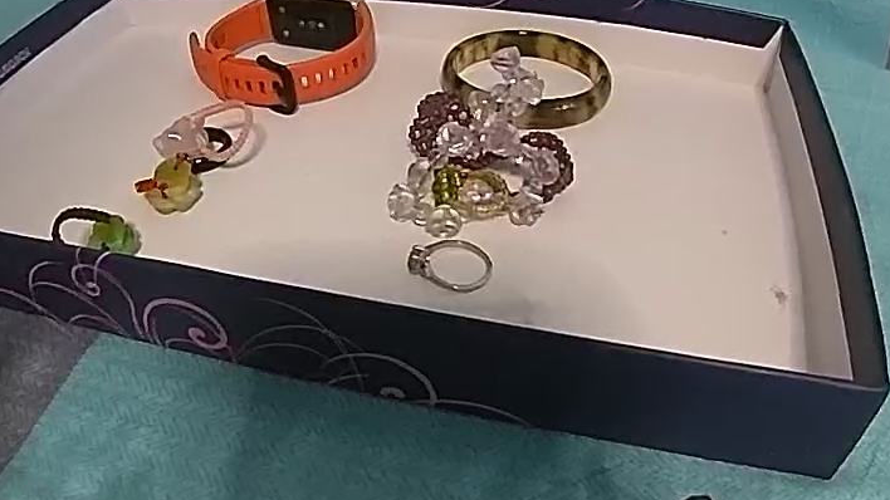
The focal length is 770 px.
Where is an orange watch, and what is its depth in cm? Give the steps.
Position in the image: (322, 21)
Endpoints: (203, 83), (371, 15)
Span in pixels = √((371 − 203)² + (83 − 15)²) = 181 px
Real span ≈ 6.9 cm
Depth = focal length × real span / span in pixels = 770 × 6.9 / 181 = 29.4 cm
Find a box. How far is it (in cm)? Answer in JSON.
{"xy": [692, 299], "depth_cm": 19.0}
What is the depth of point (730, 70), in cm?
26.6
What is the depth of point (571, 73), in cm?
28.0
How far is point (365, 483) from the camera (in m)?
0.162
